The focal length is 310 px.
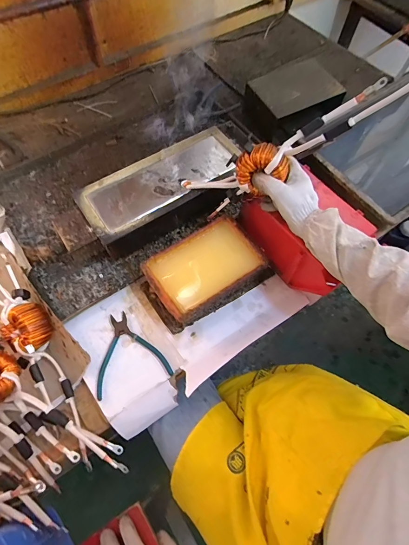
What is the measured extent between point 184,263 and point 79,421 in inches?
12.57

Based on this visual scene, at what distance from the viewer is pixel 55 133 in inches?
30.94

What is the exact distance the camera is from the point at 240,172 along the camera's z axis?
1.680 feet

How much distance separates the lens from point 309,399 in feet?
1.616

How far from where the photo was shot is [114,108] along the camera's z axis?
0.845 m

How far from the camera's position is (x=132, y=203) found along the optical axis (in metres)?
0.592

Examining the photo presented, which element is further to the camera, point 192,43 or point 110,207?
point 192,43

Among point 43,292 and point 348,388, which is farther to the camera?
point 43,292

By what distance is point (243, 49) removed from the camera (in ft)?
3.316

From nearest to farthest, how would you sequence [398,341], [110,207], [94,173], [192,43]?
[398,341], [110,207], [94,173], [192,43]

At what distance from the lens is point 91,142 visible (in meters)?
0.764

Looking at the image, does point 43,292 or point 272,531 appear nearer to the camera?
point 272,531

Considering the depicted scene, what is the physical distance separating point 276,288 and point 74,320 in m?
0.387

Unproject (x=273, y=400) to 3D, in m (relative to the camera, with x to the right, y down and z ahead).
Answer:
(0.113, 0.208, 0.507)

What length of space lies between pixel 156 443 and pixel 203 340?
202 mm

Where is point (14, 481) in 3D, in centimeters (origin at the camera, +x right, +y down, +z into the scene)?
(-28.6, 31.4, 46.8)

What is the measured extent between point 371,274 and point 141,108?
2.395 ft

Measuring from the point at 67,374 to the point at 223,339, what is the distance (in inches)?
11.02

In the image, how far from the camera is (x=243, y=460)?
0.473 metres

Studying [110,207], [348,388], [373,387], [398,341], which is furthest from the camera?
[373,387]

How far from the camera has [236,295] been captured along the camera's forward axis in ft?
1.954

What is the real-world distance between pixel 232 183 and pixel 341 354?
1.029 metres

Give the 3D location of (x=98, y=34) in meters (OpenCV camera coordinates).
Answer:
(-0.275, -0.618, 0.808)
